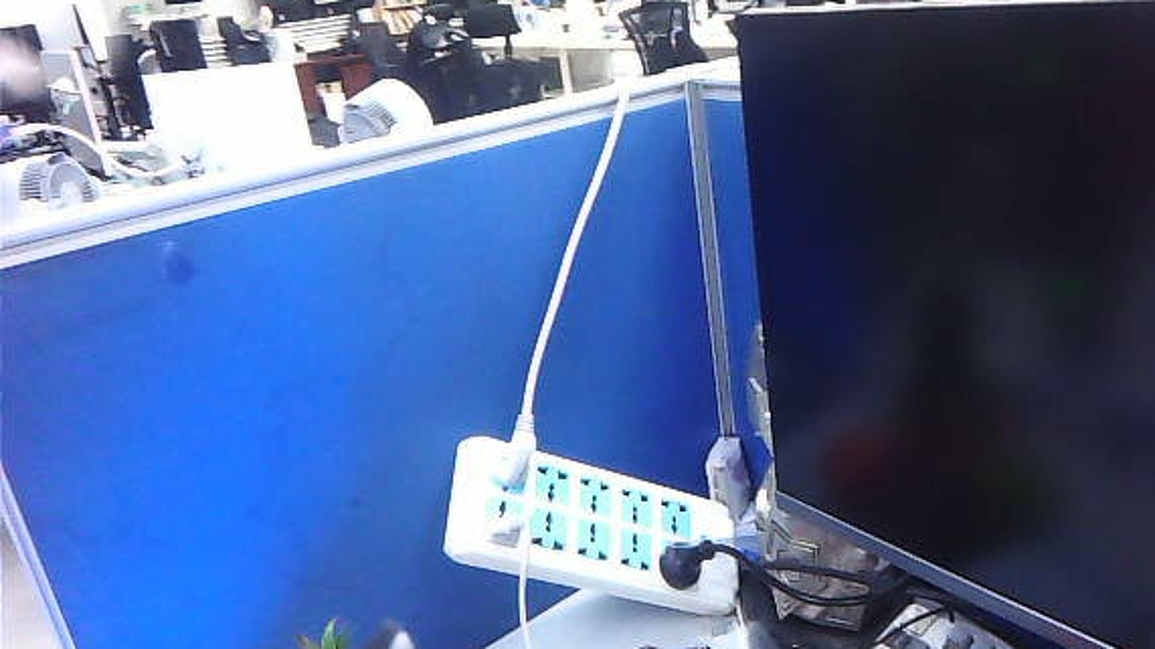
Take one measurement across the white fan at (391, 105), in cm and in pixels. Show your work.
Real span ≈ 21.8 cm
Edges: (343, 115), (422, 100)
Span in the image = √((422 − 343)² + (115 − 100)²) = 80 px
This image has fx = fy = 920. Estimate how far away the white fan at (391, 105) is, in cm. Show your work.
Depth = focal length × real span / span in the image = 920 × 21.8 / 80 = 250.7 cm
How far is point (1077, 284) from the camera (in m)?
0.453
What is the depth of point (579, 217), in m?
0.805
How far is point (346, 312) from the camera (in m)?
0.691
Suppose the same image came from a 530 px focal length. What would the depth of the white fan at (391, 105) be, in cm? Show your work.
Depth = focal length × real span / span in the image = 530 × 21.8 / 80 = 144.4 cm
